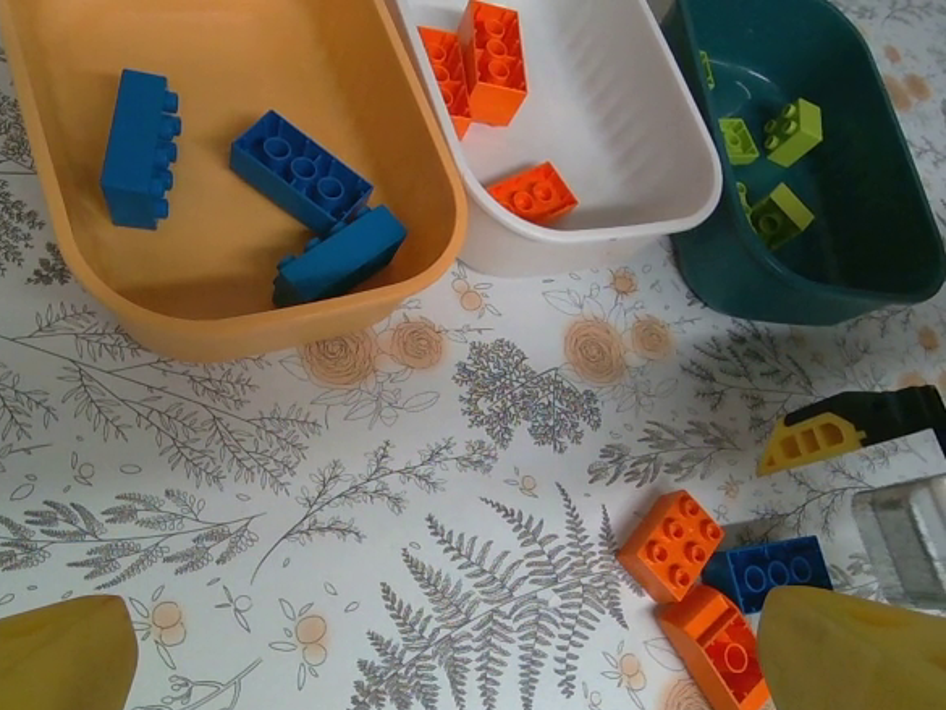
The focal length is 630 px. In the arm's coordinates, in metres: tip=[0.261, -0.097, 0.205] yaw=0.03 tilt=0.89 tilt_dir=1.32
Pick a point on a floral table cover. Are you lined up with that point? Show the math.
Floral table cover: at (354, 534)
Where the gripper would land, going straight down: (296, 638)
Offset right in the image ≈ 0.023 m
Offset up in the image ≈ 0.044 m
Image right, in the arm's axes = (cos(yaw), sin(yaw)) = (cos(0.03), sin(0.03)) = (1.000, 0.030)
Image up, in the arm's axes = (-sin(yaw), cos(yaw)) = (-0.030, 1.000)
Move = offset right * image right + offset up * image up = 0.023 * (1.000, 0.030) + 0.044 * (-0.030, 1.000) = (0.022, 0.045) m
New position = tip + move = (0.261, -0.097) + (0.022, 0.045) = (0.283, -0.052) m
Distance to move = sqrt(0.022^2 + 0.045^2) = 0.050 m
Lined up (within 0.02 m)? 0.050 >= 0.02, so no
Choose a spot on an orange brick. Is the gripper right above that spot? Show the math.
Orange brick: at (675, 540)
Where the gripper would land, going straight down: (296, 638)
Offset right in the image ≈ 0.179 m
Offset up in the image ≈ 0.044 m
Image right, in the arm's axes = (cos(yaw), sin(yaw)) = (cos(0.03), sin(0.03)) = (1.000, 0.030)
Image up, in the arm's axes = (-sin(yaw), cos(yaw)) = (-0.030, 1.000)
Move = offset right * image right + offset up * image up = 0.179 * (1.000, 0.030) + 0.044 * (-0.030, 1.000) = (0.178, 0.049) m
New position = tip + move = (0.261, -0.097) + (0.178, 0.049) = (0.439, -0.048) m
Distance to move = sqrt(0.178^2 + 0.049^2) = 0.185 m
Lined up (within 0.02 m)? 0.185 >= 0.02, so no
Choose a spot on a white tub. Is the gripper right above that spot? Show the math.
White tub: at (610, 114)
Where the gripper would land, going straight down: (296, 638)
Offset right in the image ≈ 0.174 m
Offset up in the image ≈ 0.313 m
Image right, in the arm's axes = (cos(yaw), sin(yaw)) = (cos(0.03), sin(0.03)) = (1.000, 0.030)
Image up, in the arm's axes = (-sin(yaw), cos(yaw)) = (-0.030, 1.000)
Move = offset right * image right + offset up * image up = 0.174 * (1.000, 0.030) + 0.313 * (-0.030, 1.000) = (0.165, 0.318) m
New position = tip + move = (0.261, -0.097) + (0.165, 0.318) = (0.426, 0.221) m
Distance to move = sqrt(0.165^2 + 0.318^2) = 0.358 m
Lined up (within 0.02 m)? 0.358 >= 0.02, so no
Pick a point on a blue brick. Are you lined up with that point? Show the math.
Blue brick: at (143, 149)
Where the gripper would land, going straight down: (296, 638)
Offset right in the image ≈ -0.085 m
Offset up in the image ≈ 0.200 m
Image right, in the arm's axes = (cos(yaw), sin(yaw)) = (cos(0.03), sin(0.03)) = (1.000, 0.030)
Image up, in the arm's axes = (-sin(yaw), cos(yaw)) = (-0.030, 1.000)
Move = offset right * image right + offset up * image up = -0.085 * (1.000, 0.030) + 0.200 * (-0.030, 1.000) = (-0.091, 0.197) m
New position = tip + move = (0.261, -0.097) + (-0.091, 0.197) = (0.170, 0.100) m
Distance to move = sqrt((-0.091)^2 + 0.197^2) = 0.217 m
Lined up (within 0.02 m)? 0.217 >= 0.02, so no
